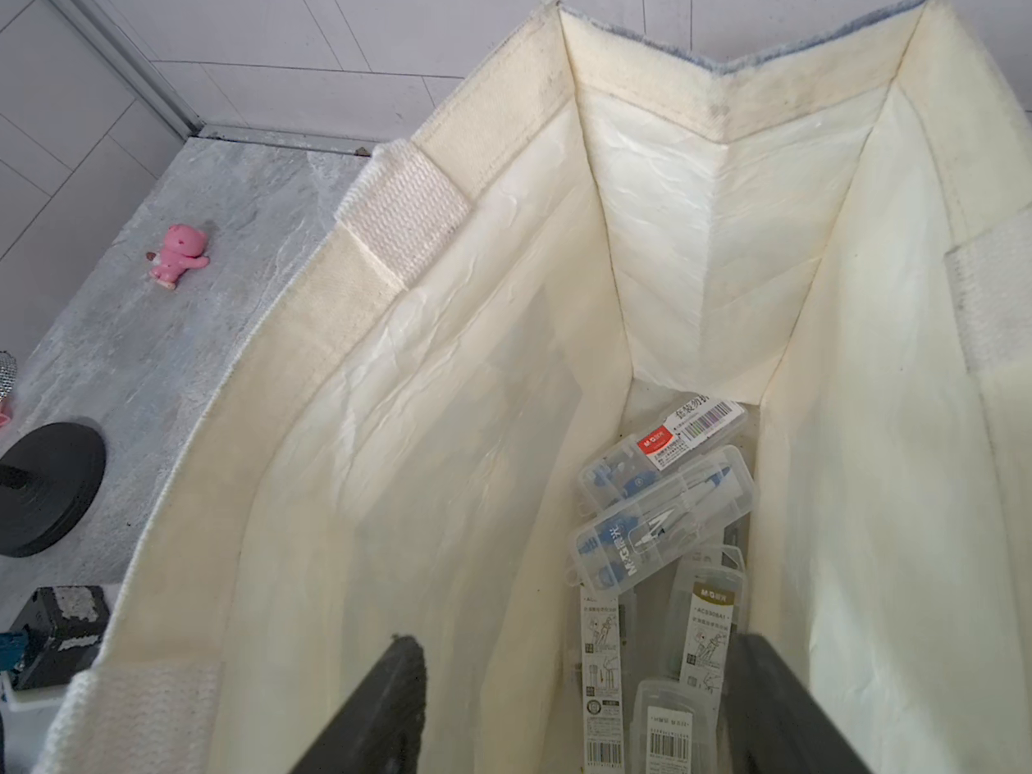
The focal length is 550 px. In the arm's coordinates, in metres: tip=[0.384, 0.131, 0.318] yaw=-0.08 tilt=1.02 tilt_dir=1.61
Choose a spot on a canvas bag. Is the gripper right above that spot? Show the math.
Canvas bag: at (795, 230)
Going straight down, the gripper lands at: (663, 690)
Gap right in the image ≈ 0.082 m
Gap up in the image ≈ 0.168 m
Image right, in the arm's axes = (cos(yaw), sin(yaw)) = (cos(-0.08), sin(-0.08)) = (0.997, -0.080)
Image up, in the arm's axes = (-sin(yaw), cos(yaw)) = (0.080, 0.997)
Move = gap right × image right + gap up × image up = 0.082 × (0.997, -0.080) + 0.168 × (0.080, 0.997) = (0.095, 0.161) m
New position = tip + move = (0.384, 0.131) + (0.095, 0.161) = (0.479, 0.292) m
Length of the move = √(0.095² + 0.161²) = 0.187 m
Lined up (within 0.02 m)? 0.187 ≥ 0.02, so no
